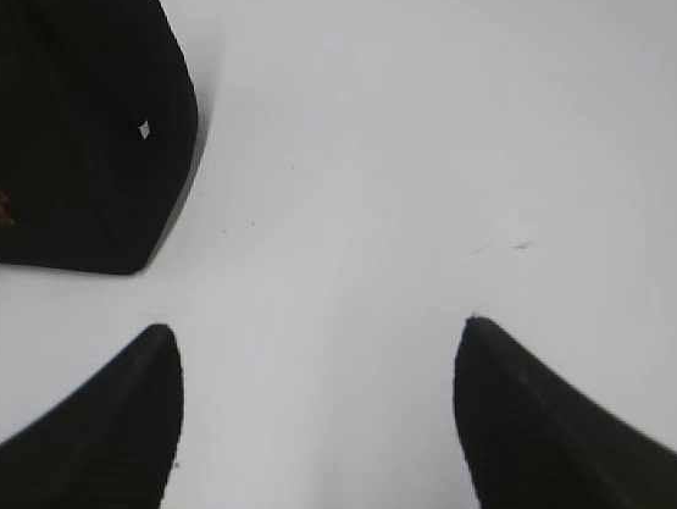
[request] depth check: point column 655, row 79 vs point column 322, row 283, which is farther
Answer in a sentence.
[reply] Checking point column 655, row 79 against point column 322, row 283, the farther from the camera turns out to be point column 655, row 79.
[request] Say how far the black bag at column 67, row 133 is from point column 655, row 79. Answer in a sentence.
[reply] The distance from the black bag at column 67, row 133 to point column 655, row 79 is 41.9 cm.
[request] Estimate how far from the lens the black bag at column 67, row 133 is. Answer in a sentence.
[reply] From where the picture was taken, the black bag at column 67, row 133 is about 30.3 cm away.
